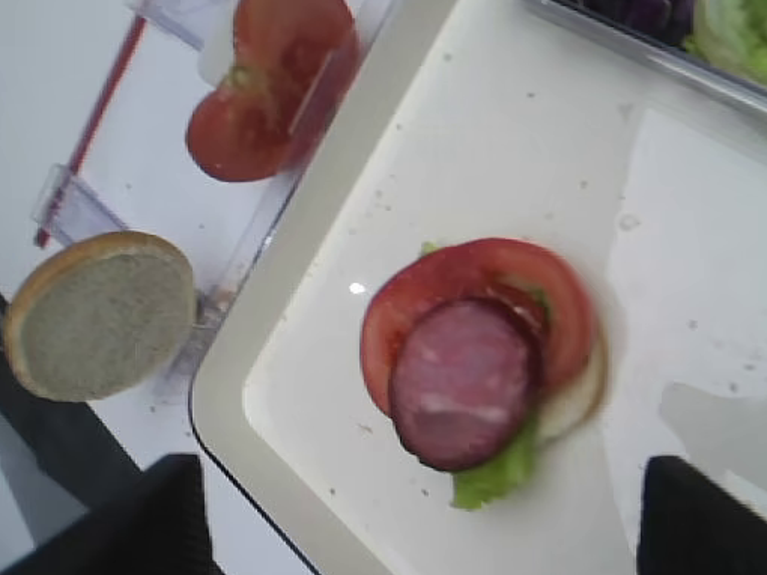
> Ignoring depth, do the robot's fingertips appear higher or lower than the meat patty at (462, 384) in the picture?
lower
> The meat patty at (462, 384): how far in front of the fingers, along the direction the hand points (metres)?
0.12 metres
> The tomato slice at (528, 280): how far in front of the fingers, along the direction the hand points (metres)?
0.14 metres
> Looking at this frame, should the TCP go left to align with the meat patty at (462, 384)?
no
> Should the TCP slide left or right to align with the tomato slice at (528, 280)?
right
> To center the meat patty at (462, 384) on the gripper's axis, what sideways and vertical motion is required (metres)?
right: 0.01 metres / down: 0.04 metres
